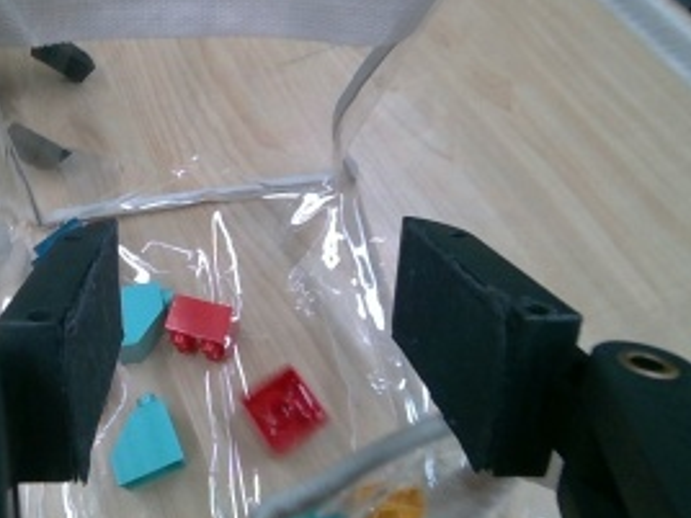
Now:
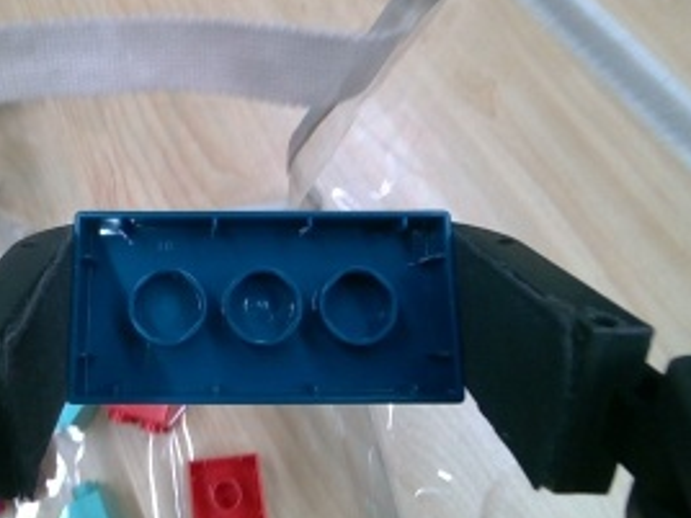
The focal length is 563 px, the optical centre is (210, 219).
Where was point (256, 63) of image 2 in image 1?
[324, 9]
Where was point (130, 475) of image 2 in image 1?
[185, 402]
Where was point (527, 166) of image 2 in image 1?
[540, 151]
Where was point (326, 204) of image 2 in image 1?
[360, 177]
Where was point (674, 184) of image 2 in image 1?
[673, 170]
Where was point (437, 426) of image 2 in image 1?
hidden
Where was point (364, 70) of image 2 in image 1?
[412, 15]
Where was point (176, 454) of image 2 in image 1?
[226, 383]
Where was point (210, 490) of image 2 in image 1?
[260, 408]
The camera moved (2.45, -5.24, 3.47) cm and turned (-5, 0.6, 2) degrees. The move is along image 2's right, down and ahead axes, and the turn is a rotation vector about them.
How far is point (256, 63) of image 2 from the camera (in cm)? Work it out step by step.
Same point in image 1: (324, 9)
Lens distortion: small
Without the rotation = (324, 9) rotated by (5, -0.6, -2) degrees = (314, -52)
Parallax in y = -52 − 63 = -115 px
Pixels from centre = -52 − 219 = -271 px
Depth = (focal length × move down − pixels from centre × move ahead) / parallax = (563 × (-5.24) − (-271) × 3.47) / (-115) = (-2950.12 − (-940.37)) / (-115) = -2009.75 / (-115) = 17.5 cm
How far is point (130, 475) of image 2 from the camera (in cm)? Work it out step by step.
Same point in image 1: (185, 402)
Lens distortion: small
Without the rotation = (185, 402) rotated by (5, -0.6, -2) degrees = (185, 350)
Parallax in y = 350 − 475 = -125 px
Pixels from centre = 350 − 219 = 131 px
Depth = (focal length × move down − pixels from centre × move ahead) / parallax = (563 × (-5.24) − 131 × 3.47) / (-125) = (-2950.12 − 454.57) / (-125) = -3404.69 / (-125) = 27.2 cm
